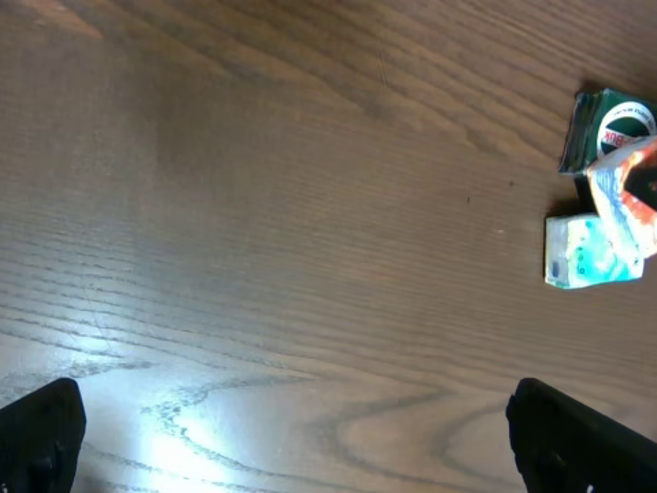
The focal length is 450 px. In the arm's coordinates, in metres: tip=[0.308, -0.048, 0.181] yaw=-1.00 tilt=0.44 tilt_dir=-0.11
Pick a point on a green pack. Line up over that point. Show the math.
Green pack: at (615, 118)
Where the gripper would land: (202, 266)
Error right in the image ~ 0.288 m
Error up in the image ~ 0.102 m
Image right, in the arm's axes = (cos(yaw), sin(yaw)) = (cos(-1.00), sin(-1.00)) = (0.540, -0.841)
Image up, in the arm's axes = (-sin(yaw), cos(yaw)) = (0.841, 0.540)
Move = error right * image right + error up * image up = 0.288 * (0.540, -0.841) + 0.102 * (0.841, 0.540) = (0.241, -0.187) m
Target = tip + move = (0.308, -0.048) + (0.241, -0.187) = (0.549, -0.235) m
Distance to move = sqrt(0.241**2 + (-0.187)**2) = 0.305 m
Lined up to begin with (within 0.02 m)? 0.305 >= 0.02, so no
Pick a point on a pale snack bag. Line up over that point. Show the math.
Pale snack bag: at (642, 233)
Where the gripper would land: (202, 266)
Error right in the image ~ 0.311 m
Error up in the image ~ 0.020 m
Image right, in the arm's axes = (cos(yaw), sin(yaw)) = (cos(-1.00), sin(-1.00)) = (0.540, -0.841)
Image up, in the arm's axes = (-sin(yaw), cos(yaw)) = (0.841, 0.540)
Move = error right * image right + error up * image up = 0.311 * (0.540, -0.841) + 0.020 * (0.841, 0.540) = (0.185, -0.251) m
Target = tip + move = (0.308, -0.048) + (0.185, -0.251) = (0.493, -0.299) m
Distance to move = sqrt(0.185**2 + (-0.251)**2) = 0.312 m
Lined up to begin with (within 0.02 m)? 0.312 >= 0.02, so no
